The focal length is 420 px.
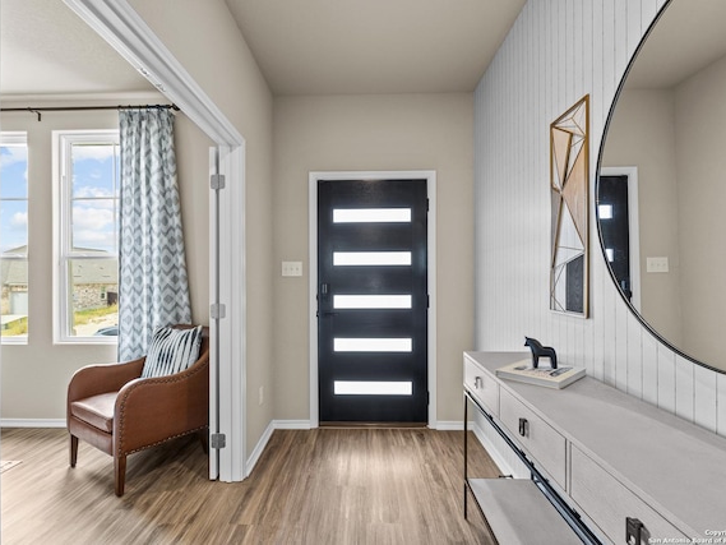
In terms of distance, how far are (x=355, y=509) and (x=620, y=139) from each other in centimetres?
211

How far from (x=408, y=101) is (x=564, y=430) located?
301 cm

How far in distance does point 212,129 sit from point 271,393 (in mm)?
2121

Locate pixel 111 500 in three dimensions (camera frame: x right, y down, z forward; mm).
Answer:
(-1409, 1280, 2340)

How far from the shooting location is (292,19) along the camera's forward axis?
2.52 metres

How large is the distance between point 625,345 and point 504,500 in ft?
2.91

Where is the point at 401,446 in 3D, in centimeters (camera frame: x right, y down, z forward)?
(28, 128, 314)

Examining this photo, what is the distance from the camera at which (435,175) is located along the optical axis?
11.5ft

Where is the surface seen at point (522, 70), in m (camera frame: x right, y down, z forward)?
(0.92, -1.17, 2.49)

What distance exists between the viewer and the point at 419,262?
3509mm

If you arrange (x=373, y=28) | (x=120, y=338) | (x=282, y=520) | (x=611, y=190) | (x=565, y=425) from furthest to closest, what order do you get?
1. (x=120, y=338)
2. (x=373, y=28)
3. (x=282, y=520)
4. (x=611, y=190)
5. (x=565, y=425)

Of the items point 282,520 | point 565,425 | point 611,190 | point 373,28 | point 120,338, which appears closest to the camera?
point 565,425

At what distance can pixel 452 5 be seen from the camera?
2406 millimetres

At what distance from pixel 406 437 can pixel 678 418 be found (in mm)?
2267

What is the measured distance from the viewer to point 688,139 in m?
1.21

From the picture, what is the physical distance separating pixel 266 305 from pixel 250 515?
1484mm

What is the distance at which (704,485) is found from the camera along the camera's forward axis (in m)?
0.87

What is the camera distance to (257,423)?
2983mm

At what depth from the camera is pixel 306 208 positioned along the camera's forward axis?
3.52 metres

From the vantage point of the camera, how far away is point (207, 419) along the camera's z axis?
2884mm

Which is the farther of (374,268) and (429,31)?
(374,268)

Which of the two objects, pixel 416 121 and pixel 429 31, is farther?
pixel 416 121

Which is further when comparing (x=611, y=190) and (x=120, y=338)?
(x=120, y=338)
